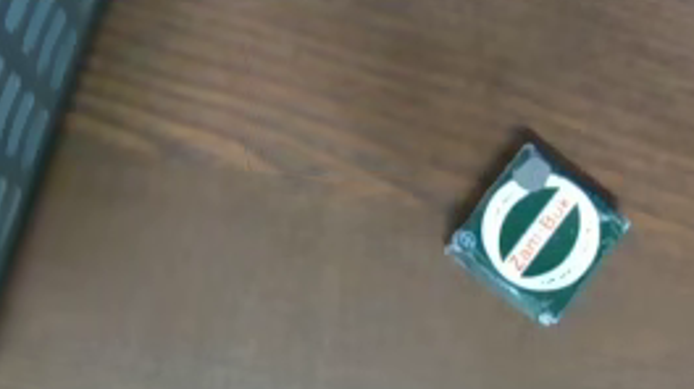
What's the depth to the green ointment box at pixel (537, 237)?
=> That's 40.4 cm.
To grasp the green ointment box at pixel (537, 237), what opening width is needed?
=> Just about 6.4 cm.
